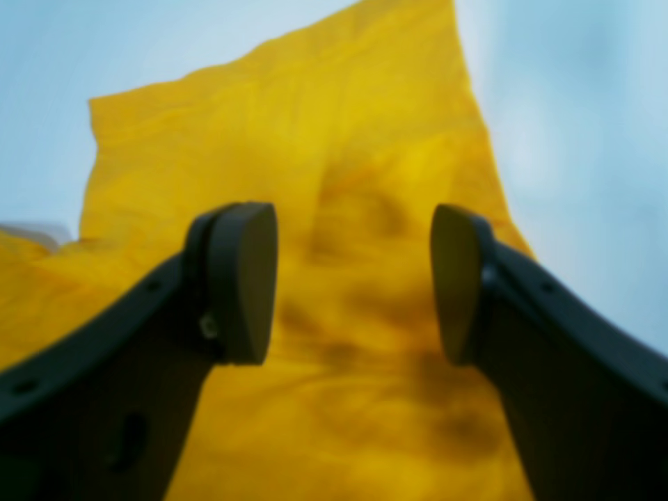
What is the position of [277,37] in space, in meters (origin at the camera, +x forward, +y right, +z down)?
(0.199, -0.029, -0.110)

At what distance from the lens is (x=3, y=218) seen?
23.7 cm

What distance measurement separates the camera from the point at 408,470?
0.136 metres

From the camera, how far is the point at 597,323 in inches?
2.48

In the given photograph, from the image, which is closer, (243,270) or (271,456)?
(243,270)

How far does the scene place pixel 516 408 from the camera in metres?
0.076

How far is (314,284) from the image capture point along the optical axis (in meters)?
0.161

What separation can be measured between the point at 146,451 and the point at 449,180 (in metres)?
0.133

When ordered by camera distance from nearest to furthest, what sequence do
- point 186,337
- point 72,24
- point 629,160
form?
point 186,337, point 629,160, point 72,24

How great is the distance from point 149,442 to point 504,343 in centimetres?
7.1

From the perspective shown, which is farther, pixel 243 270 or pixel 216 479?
pixel 216 479

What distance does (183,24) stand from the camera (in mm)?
224

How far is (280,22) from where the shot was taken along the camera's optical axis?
201 mm

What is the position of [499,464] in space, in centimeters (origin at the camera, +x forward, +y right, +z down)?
(12.7, 5.7, 7.3)

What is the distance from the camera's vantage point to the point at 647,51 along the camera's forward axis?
140 mm

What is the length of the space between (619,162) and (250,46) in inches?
7.13

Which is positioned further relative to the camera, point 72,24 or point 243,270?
point 72,24

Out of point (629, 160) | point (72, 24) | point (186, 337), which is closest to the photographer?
point (186, 337)

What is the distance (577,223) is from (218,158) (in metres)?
0.161

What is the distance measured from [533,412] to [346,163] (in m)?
0.123

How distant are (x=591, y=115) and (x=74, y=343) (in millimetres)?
175

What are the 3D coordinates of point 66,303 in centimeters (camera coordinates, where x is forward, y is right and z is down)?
(20.3, -13.8, 2.8)

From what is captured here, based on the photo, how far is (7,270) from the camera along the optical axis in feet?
0.719
